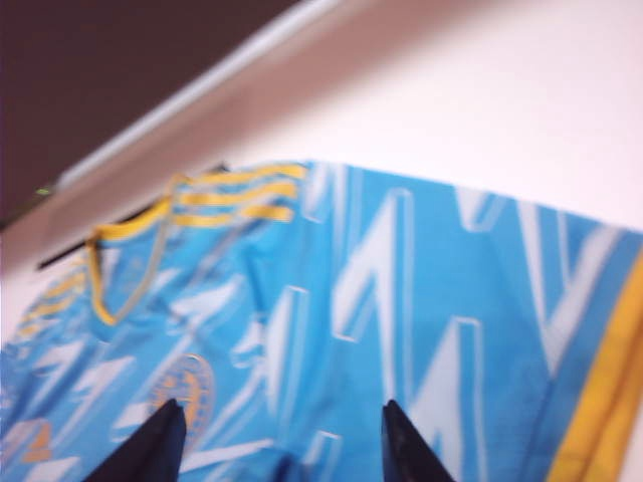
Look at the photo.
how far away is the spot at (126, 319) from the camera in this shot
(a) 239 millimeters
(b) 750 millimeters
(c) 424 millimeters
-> c
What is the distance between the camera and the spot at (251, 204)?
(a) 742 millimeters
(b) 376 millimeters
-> b
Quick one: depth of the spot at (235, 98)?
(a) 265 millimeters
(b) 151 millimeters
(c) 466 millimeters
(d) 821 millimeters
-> c
